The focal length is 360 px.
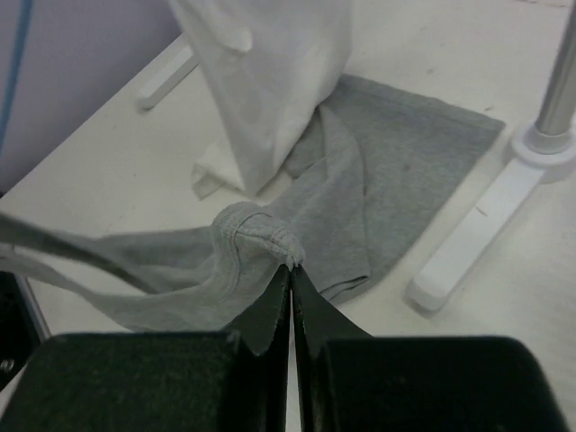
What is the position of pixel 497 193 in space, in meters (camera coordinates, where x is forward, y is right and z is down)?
(0.309, 0.178, -0.025)

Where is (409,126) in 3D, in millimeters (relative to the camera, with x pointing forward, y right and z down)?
(393, 128, -106)

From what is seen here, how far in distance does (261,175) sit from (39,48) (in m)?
0.476

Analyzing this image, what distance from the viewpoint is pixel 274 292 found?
0.360 ft

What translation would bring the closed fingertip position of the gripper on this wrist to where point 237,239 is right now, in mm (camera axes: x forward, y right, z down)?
(1, -23, -10)

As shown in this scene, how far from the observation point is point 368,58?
46.7cm

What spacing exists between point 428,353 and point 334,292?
11.38 inches

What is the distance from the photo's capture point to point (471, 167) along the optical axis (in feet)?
1.140

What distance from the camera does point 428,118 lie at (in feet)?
1.280

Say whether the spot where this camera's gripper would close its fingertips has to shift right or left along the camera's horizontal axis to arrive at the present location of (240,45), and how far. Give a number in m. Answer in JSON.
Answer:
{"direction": "left", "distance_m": 0.043}

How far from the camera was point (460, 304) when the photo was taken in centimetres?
29.5

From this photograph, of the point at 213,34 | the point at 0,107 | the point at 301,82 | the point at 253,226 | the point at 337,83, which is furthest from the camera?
the point at 0,107

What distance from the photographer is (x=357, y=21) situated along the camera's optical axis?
1.678ft

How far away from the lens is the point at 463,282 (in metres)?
0.301

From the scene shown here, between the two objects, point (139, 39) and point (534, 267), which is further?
point (139, 39)

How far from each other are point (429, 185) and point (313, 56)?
181 millimetres

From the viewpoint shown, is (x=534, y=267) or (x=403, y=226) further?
(x=403, y=226)

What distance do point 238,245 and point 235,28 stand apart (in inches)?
8.43

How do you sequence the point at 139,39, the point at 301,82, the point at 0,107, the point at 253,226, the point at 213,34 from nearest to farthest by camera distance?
the point at 253,226 < the point at 213,34 < the point at 301,82 < the point at 0,107 < the point at 139,39

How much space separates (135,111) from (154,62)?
0.393 ft

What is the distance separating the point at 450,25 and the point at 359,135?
20.0cm

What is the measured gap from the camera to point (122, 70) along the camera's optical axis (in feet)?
2.192

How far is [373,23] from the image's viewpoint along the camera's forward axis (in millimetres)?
498

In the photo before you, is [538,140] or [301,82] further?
[301,82]

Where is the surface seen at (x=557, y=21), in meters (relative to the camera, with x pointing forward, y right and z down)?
(0.397, 0.297, -0.227)

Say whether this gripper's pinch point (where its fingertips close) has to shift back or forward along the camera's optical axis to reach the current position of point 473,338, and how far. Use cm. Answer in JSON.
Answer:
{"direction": "back", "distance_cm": 11.5}

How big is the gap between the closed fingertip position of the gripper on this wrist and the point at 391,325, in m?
0.191
